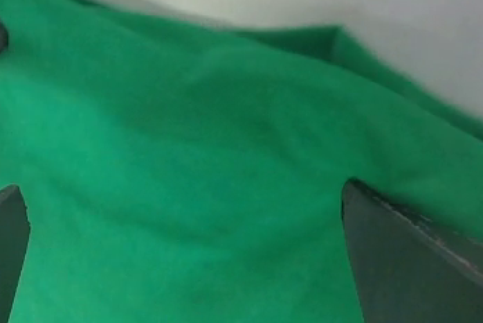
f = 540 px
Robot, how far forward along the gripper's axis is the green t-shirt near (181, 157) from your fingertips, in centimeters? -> 3.8 cm in the pointing direction.
